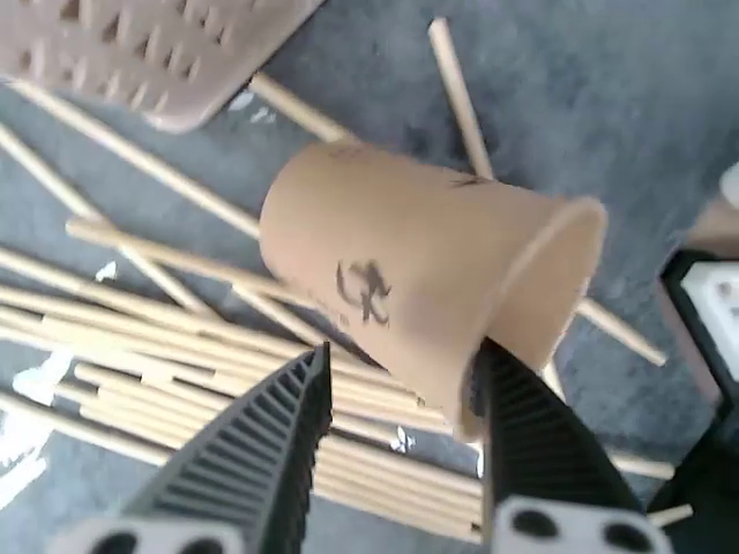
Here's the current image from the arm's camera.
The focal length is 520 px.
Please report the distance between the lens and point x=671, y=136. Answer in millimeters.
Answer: 196 mm
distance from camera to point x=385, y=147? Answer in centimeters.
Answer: 20.7 cm
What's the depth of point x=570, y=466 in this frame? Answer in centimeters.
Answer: 8.7 cm
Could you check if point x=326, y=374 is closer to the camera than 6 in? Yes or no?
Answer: Yes
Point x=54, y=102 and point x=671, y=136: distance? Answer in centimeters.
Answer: 24.5 cm
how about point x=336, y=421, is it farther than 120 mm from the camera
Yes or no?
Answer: Yes
